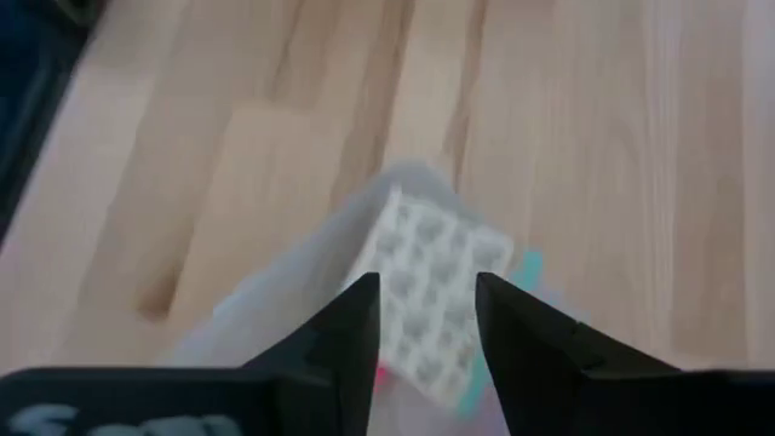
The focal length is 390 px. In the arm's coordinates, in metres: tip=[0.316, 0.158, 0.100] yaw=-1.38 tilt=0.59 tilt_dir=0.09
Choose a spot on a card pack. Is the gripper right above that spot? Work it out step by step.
Card pack: pixel (430, 273)
Going straight down, the gripper lands at: (403, 295)
Error right in the picture ≈ 0.012 m
Error up in the picture ≈ 0.011 m
Picture right, in the arm's axes = (cos(yaw), sin(yaw)) = (cos(-1.38), sin(-1.38)) = (0.190, -0.982)
Picture up, in the arm's axes = (-sin(yaw), cos(yaw)) = (0.982, 0.190)
Move = error right × picture right + error up × picture up = 0.012 × (0.190, -0.982) + 0.011 × (0.982, 0.190) = (0.013, -0.010) m
Goal = tip + move = (0.316, 0.158) + (0.013, -0.010) = (0.329, 0.148) m
Distance to move = √(0.013² + (-0.010)²) = 0.016 m
Lined up (within 0.02 m)? 0.016 < 0.02, so yes
